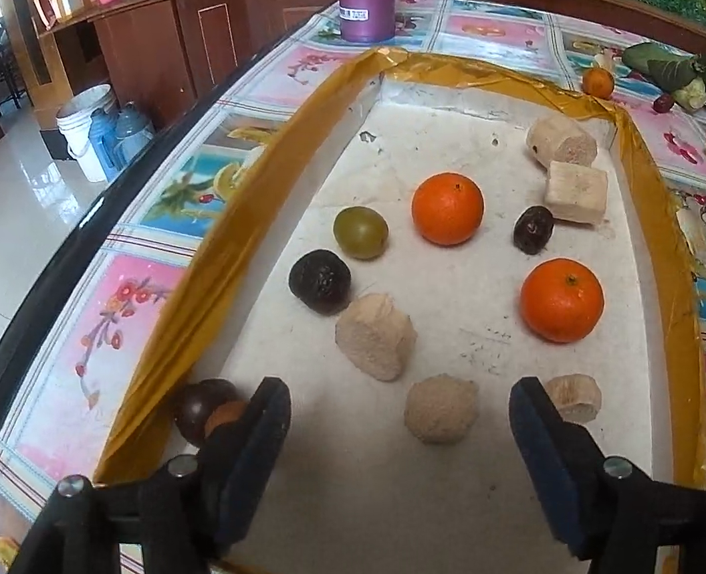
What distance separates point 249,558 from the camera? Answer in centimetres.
11.4 cm
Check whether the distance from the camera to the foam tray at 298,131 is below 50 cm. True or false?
True
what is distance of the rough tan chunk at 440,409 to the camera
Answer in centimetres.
12.9 cm
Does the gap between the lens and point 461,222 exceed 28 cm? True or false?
False
